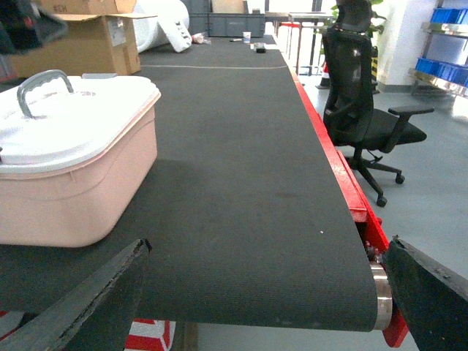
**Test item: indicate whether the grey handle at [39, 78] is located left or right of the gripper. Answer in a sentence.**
With the gripper as reference, the grey handle at [39, 78] sits to the left.

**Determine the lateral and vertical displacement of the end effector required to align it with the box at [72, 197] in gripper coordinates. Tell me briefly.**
Move the gripper 20 cm left and 11 cm down.

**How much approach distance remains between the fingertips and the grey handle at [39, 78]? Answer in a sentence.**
The gripper's remaining advance to be level with the grey handle at [39, 78] is 33 cm.

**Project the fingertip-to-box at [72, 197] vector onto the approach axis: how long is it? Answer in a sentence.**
The axial distance from the jaws to the box at [72, 197] is 20 cm.

